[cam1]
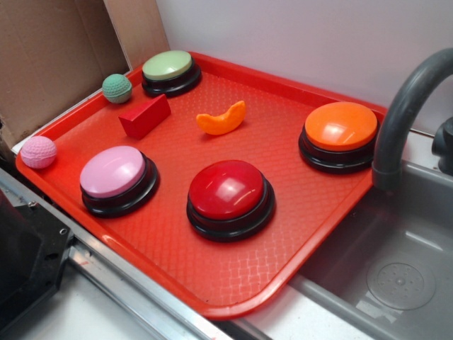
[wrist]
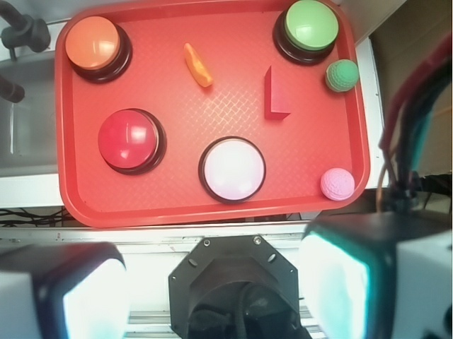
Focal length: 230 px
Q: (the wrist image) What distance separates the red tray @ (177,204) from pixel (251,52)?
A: 23.1 centimeters
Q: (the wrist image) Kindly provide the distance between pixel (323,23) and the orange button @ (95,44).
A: 28.6 centimeters
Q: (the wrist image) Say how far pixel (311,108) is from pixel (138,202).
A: 26.1 centimeters
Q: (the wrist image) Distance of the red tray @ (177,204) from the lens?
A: 30.2 centimeters
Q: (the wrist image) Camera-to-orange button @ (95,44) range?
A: 27.8 centimeters
